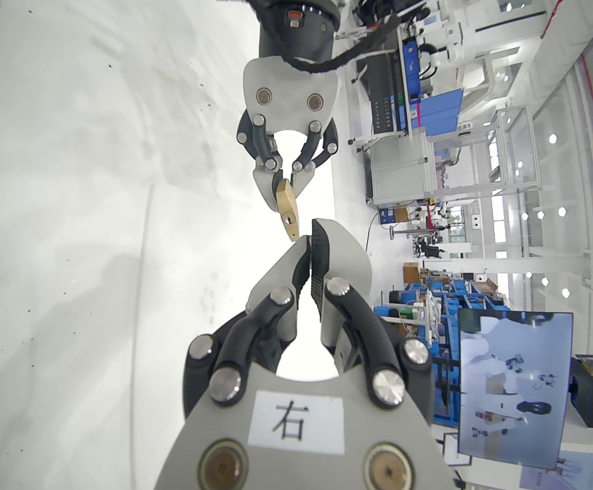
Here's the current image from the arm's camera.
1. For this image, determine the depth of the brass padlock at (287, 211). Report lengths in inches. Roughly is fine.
I'd say 7 inches.
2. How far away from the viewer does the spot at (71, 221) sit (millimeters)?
157 millimeters, roughly.
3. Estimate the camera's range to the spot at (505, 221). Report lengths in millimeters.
Looks like 4856 millimeters.
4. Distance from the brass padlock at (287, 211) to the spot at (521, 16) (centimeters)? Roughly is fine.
It's about 688 centimeters.
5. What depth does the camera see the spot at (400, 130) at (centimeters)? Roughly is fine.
It's 242 centimeters away.
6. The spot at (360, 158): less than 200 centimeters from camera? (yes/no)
No.
